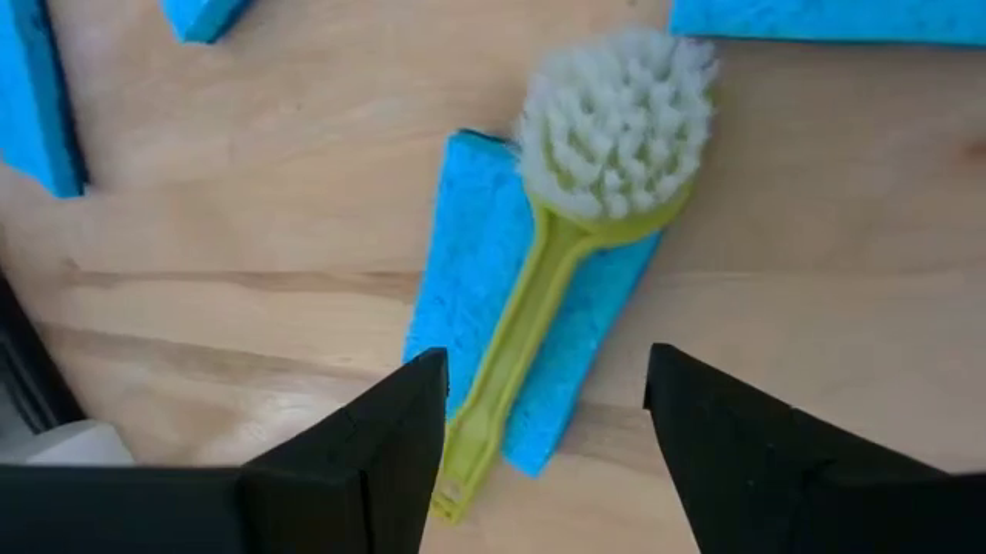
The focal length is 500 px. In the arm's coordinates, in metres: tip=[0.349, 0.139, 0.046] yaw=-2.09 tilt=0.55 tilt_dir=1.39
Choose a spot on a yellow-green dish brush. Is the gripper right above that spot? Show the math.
Yellow-green dish brush: pixel (532, 293)
Where the gripper would land: (594, 299)
Error right in the image ≈ -0.014 m
Error up in the image ≈ 0.002 m
Image right, in the arm's axes = (cos(yaw), sin(yaw)) = (cos(-2.09), sin(-2.09)) = (-0.496, -0.868)
Image up, in the arm's axes = (-sin(yaw), cos(yaw)) = (0.868, -0.496)
Move = error right · image right + error up · image up = -0.014 · (-0.496, -0.868) + 0.002 · (0.868, -0.496) = (0.009, 0.011) m
New position = tip + move = (0.349, 0.139) + (0.009, 0.011) = (0.358, 0.150) m
Length of the move = √(0.009² + 0.011²) = 0.014 m
Lined up (within 0.02 m)? 0.014 < 0.02, so yes
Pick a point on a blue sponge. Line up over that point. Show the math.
Blue sponge: pixel (464, 262)
Where the gripper would land: (594, 299)
Error right in the image ≈ -0.040 m
Error up in the image ≈ 0.000 m
Image right, in the arm's axes = (cos(yaw), sin(yaw)) = (cos(-2.09), sin(-2.09)) = (-0.496, -0.868)
Image up, in the arm's axes = (-sin(yaw), cos(yaw)) = (0.868, -0.496)
Move = error right · image right + error up · image up = -0.040 · (-0.496, -0.868) + 0.000 · (0.868, -0.496) = (0.020, 0.035) m
New position = tip + move = (0.349, 0.139) + (0.020, 0.035) = (0.369, 0.174) m
Length of the move = √(0.020² + 0.035²) = 0.040 m
Lined up already (within 0.02 m)? 0.040 ≥ 0.02, so no
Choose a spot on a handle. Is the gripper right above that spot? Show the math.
Handle: pixel (518, 342)
Where the gripper would land: (594, 299)
Error right in the image ≈ -0.017 m
Error up in the image ≈ -0.016 m
Image right, in the arm's axes = (cos(yaw), sin(yaw)) = (cos(-2.09), sin(-2.09)) = (-0.496, -0.868)
Image up, in the arm's axes = (-sin(yaw), cos(yaw)) = (0.868, -0.496)
Move = error right · image right + error up · image up = -0.017 · (-0.496, -0.868) + (-0.016) · (0.868, -0.496) = (-0.005, 0.023) m
New position = tip + move = (0.349, 0.139) + (-0.005, 0.023) = (0.344, 0.162) m
Length of the move = √((-0.005)² + 0.023²) = 0.024 m
Lined up (within 0.02 m)? 0.024 ≥ 0.02, so no
